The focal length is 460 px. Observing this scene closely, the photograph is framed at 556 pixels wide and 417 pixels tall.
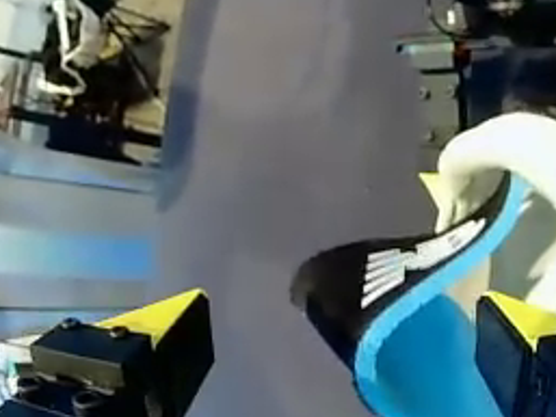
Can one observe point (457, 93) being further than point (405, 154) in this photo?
No

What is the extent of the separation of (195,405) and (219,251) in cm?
17.6

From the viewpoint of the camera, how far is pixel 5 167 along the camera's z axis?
2.216 feet

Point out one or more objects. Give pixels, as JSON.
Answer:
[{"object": "black insole", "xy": [414, 325]}]

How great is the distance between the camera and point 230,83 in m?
0.43

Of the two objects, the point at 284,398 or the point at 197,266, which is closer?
the point at 284,398

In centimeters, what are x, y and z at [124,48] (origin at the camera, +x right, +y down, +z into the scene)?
(-84.2, -81.3, 222.9)

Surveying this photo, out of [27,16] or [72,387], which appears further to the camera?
[27,16]

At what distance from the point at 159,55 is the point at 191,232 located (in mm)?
1965

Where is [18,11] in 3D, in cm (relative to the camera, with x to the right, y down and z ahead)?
(-165.4, -110.5, 229.2)

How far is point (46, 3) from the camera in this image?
1929 millimetres

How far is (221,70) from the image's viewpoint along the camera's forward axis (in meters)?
0.44

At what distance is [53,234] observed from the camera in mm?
689

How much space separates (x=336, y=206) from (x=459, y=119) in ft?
0.46

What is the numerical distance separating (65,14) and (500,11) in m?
2.10

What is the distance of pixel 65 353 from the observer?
0.261 feet

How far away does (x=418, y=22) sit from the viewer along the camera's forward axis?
28.1cm

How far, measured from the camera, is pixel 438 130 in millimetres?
205
